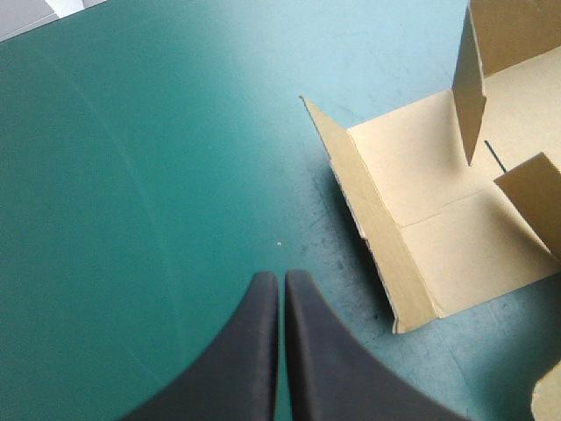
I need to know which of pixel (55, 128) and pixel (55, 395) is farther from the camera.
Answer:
pixel (55, 128)
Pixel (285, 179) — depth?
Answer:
40.7 cm
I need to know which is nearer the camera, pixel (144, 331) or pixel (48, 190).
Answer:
pixel (144, 331)
